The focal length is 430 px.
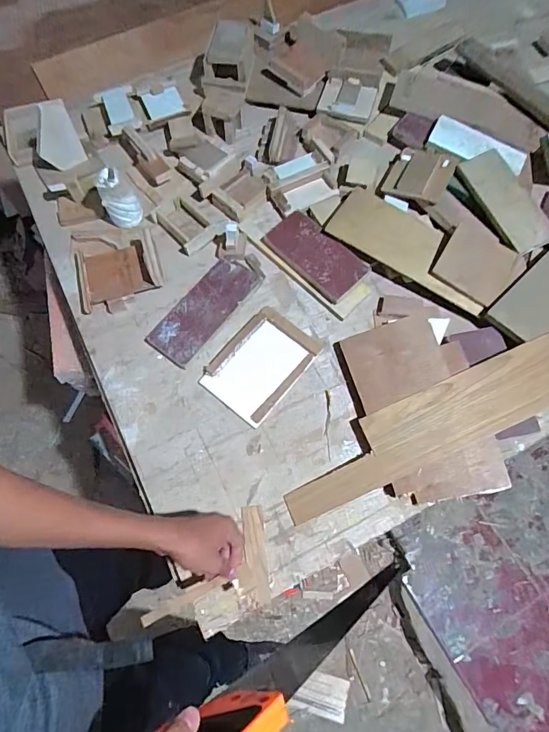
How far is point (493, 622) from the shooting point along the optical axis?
1.118 m

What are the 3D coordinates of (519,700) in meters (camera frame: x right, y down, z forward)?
(0.607, 0.825, 1.058)

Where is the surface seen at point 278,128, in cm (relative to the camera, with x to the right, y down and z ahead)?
(0.9, -50.0, 90.3)

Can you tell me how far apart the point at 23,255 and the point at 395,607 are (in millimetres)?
1924

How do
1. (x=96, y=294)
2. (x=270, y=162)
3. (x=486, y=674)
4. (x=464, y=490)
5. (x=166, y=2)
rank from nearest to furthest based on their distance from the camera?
(x=464, y=490) → (x=96, y=294) → (x=270, y=162) → (x=486, y=674) → (x=166, y=2)

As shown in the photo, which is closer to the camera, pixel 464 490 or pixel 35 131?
pixel 464 490

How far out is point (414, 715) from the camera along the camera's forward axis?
113.3 centimetres

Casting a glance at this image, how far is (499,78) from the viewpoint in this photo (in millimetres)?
1010

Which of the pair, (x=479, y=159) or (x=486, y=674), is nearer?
(x=479, y=159)

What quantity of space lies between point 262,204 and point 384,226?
0.247 metres

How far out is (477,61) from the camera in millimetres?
992

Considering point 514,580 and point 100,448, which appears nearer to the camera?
point 100,448

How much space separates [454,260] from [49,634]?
0.785 metres

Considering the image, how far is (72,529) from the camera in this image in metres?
0.434

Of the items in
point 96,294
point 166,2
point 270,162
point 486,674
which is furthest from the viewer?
point 166,2

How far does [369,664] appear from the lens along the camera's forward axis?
1179mm

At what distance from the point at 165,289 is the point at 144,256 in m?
0.071

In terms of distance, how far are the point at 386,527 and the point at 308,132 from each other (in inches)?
31.22

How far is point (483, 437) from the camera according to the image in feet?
2.160

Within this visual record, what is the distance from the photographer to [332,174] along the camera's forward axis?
2.869ft

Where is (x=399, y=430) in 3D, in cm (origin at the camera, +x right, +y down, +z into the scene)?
(19.7, 10.2, 67.8)

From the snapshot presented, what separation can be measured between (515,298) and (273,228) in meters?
0.468

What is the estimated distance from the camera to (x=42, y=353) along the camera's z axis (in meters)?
1.660
